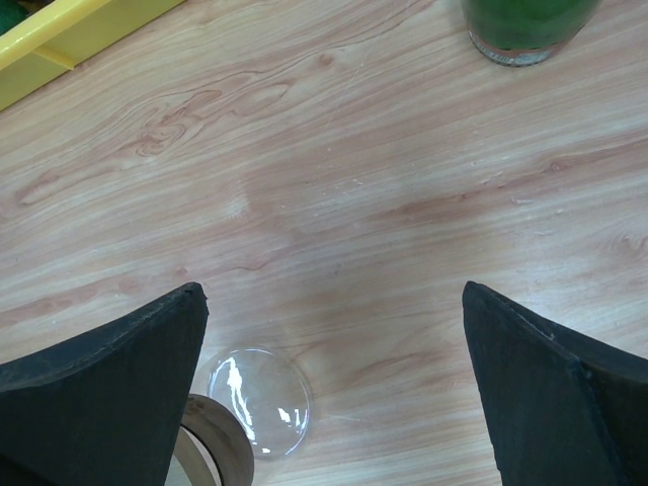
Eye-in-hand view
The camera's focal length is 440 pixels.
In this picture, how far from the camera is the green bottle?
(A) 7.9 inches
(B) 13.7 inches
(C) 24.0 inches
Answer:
A
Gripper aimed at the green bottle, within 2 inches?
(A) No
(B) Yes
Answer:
A
